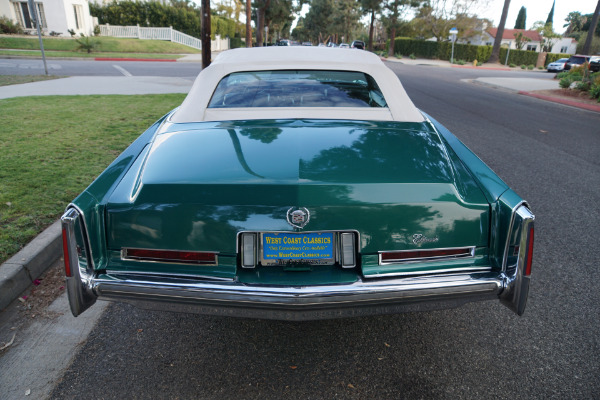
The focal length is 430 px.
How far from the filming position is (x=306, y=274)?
2.00 metres

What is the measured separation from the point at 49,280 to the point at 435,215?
269cm

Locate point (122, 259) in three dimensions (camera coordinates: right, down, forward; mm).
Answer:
(-839, 281, 2020)

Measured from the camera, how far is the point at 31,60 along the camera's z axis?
2206 cm

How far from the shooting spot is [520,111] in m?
12.0

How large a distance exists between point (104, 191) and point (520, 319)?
2538mm

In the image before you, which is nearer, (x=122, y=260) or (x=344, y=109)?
(x=122, y=260)

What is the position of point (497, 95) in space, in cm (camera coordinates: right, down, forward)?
(752, -398, 1627)

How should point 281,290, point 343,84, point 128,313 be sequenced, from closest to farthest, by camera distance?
1. point 281,290
2. point 128,313
3. point 343,84

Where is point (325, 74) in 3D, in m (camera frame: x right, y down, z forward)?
(0.20, -0.98, 3.33)

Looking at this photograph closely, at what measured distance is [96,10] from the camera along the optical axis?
38719 millimetres

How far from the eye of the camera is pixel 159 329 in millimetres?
2551

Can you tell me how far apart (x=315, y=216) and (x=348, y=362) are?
0.90 m

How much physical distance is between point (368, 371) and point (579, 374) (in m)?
1.07

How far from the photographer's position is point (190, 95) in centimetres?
306

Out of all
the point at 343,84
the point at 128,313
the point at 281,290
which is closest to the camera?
the point at 281,290

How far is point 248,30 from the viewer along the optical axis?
3017cm

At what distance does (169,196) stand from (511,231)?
1.60m

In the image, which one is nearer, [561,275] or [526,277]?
[526,277]

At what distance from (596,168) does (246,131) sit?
5.94 metres

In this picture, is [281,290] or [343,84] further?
[343,84]

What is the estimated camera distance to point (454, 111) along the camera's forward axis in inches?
433

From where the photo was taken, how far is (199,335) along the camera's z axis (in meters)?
2.49
